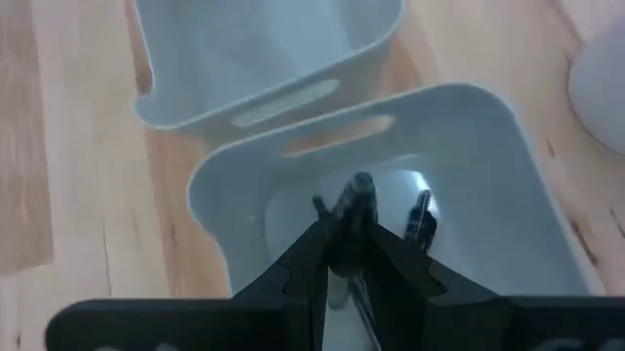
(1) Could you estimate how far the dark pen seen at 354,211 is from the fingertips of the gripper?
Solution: 0.026 m
